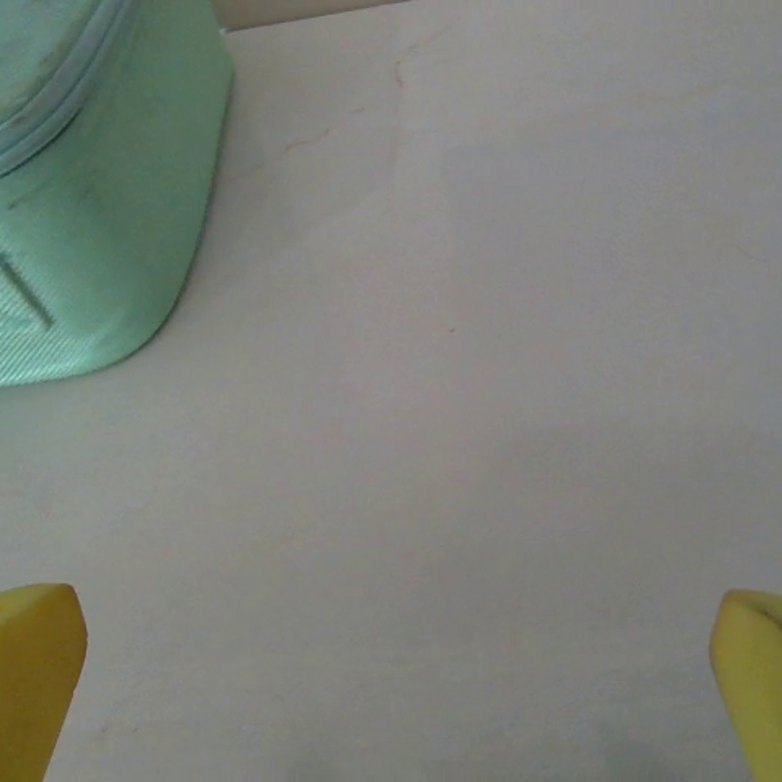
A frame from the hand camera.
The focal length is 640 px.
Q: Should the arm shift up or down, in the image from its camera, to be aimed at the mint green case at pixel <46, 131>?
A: Up.
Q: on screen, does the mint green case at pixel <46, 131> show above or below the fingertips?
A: Above.
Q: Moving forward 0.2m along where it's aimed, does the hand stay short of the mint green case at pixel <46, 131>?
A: No.
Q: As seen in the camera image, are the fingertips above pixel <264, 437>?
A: No.
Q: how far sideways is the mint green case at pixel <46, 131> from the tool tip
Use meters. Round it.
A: Left by 0.09m.
